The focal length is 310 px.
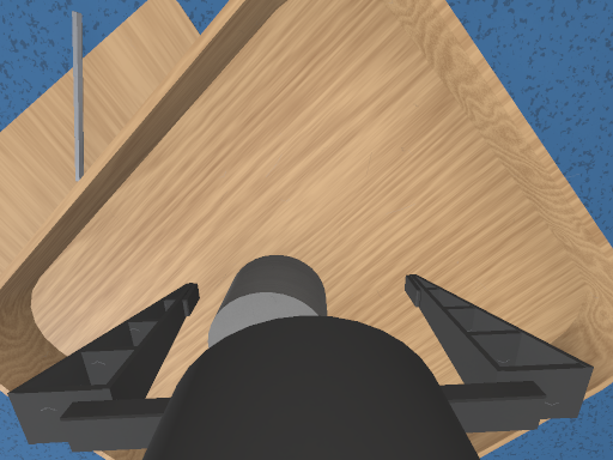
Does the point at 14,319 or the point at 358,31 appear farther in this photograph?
the point at 14,319

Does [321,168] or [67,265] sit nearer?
[321,168]

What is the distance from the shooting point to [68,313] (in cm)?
19.7

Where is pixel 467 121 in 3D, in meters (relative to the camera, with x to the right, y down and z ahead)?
(0.082, -0.055, 0.158)

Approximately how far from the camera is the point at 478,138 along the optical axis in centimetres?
16.1

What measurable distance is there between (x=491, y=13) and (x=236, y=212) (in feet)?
0.522

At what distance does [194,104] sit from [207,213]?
0.057m

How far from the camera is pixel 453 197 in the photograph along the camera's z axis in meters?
0.170

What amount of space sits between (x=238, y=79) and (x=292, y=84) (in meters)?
0.027

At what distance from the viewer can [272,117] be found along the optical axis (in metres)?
0.159

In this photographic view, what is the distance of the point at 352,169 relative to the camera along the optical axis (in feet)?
0.546

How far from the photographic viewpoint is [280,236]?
17.9 centimetres

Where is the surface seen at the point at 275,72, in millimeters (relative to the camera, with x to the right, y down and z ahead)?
(-15, -77, 152)

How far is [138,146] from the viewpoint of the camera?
0.145m

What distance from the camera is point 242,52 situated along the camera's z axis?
0.149 m

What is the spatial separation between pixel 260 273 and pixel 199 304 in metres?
0.060
